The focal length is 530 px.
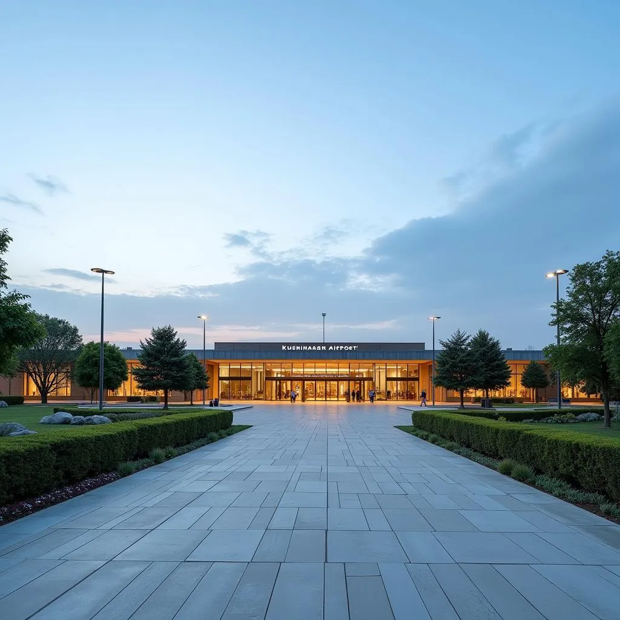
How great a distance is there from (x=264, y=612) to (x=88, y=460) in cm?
701

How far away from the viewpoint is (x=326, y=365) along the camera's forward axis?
208ft

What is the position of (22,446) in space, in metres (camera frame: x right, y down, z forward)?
(-4.56, 2.17, 8.34)

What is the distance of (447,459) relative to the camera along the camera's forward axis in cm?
1437

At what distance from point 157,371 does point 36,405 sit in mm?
18050

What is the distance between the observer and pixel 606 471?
8523 mm

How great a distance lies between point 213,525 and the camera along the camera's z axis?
7316 mm

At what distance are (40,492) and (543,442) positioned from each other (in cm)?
955

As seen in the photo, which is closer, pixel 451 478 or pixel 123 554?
pixel 123 554

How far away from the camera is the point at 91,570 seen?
5480 mm

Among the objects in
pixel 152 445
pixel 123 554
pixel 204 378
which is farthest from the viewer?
pixel 204 378

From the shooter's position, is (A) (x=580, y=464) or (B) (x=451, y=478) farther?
(B) (x=451, y=478)

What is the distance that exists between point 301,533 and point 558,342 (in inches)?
947

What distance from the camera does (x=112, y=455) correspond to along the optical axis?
11391mm

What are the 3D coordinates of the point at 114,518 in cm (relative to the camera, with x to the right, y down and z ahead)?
(-287, 306, 771)

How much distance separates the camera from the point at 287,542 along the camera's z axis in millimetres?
6531

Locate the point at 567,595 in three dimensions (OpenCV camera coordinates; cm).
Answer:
(240, 267, 491)

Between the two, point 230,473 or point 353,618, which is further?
point 230,473

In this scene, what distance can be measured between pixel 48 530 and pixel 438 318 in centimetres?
4457

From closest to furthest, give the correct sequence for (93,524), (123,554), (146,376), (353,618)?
1. (353,618)
2. (123,554)
3. (93,524)
4. (146,376)

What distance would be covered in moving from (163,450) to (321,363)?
161 ft

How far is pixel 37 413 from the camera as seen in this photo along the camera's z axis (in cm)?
3506

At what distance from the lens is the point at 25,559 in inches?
230
